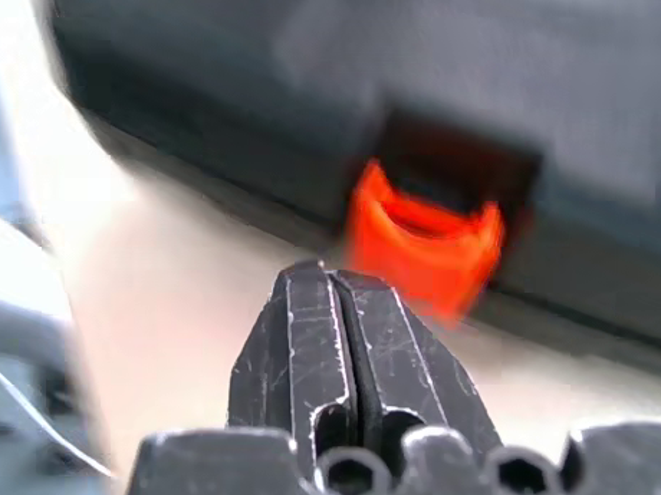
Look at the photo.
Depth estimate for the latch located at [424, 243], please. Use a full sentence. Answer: Relative to the camera, the latch located at [424, 243] sits at a depth of 11.9 centimeters.
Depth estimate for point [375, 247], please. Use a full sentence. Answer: Relative to the camera, point [375, 247] sits at a depth of 12.6 centimeters.
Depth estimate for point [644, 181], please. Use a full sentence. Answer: Relative to the camera, point [644, 181] sits at a depth of 11.6 centimeters.
